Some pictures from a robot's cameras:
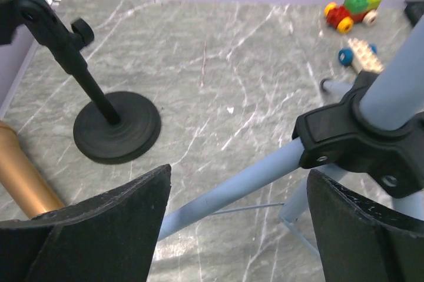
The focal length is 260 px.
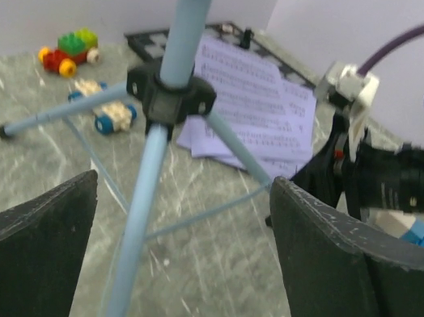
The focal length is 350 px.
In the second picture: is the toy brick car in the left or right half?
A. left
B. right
A. left
